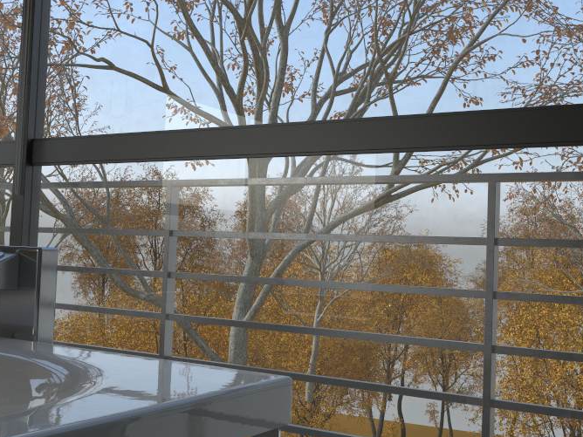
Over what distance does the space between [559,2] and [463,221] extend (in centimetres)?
111

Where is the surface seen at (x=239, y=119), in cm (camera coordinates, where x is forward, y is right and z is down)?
(1301, -87, -166)

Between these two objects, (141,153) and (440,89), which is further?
(440,89)

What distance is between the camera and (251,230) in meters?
14.3

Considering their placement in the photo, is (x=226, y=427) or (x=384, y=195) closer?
(x=226, y=427)

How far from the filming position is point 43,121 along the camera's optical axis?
5.83 meters

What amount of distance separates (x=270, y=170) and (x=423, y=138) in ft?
5.78

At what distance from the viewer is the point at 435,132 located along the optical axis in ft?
6.22

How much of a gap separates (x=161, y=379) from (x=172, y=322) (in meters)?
3.93

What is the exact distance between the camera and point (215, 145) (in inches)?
88.5

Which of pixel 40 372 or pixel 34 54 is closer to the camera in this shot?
pixel 40 372

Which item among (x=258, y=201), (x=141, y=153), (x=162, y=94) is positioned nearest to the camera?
(x=141, y=153)

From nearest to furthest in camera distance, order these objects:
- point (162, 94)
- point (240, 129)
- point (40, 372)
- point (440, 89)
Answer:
point (40, 372) → point (240, 129) → point (162, 94) → point (440, 89)

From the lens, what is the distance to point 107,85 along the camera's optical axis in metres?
4.12

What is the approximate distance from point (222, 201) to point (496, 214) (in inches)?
85.7

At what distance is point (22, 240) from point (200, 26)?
1.75 meters

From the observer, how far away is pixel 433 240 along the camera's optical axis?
5051 millimetres

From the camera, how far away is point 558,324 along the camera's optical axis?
48.1 metres

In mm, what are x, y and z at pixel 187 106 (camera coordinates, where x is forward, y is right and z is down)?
(12316, -1662, -1782)

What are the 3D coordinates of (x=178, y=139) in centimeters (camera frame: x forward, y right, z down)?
(232, -34, -24)

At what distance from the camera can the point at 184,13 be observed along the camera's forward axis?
12.5 metres

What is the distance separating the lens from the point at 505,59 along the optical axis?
3497 mm

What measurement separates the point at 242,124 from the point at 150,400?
12.1 metres
